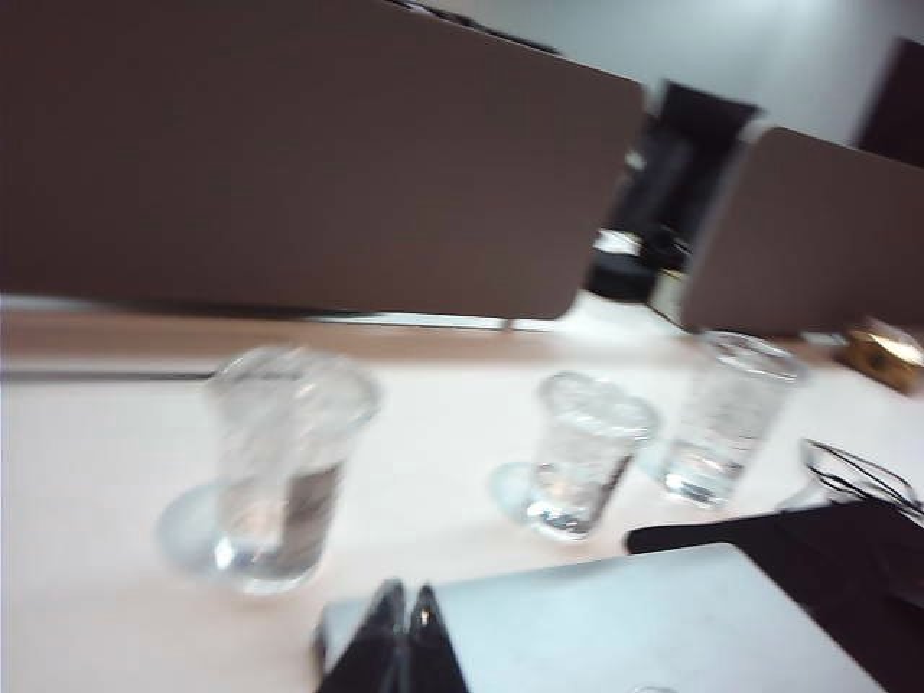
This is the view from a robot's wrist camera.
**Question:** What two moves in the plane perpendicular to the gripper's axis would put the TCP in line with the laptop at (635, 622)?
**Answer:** You'd move 10.9 centimetres to the right and 27.3 centimetres down.

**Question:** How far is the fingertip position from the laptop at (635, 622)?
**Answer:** I estimate 36.5 centimetres.

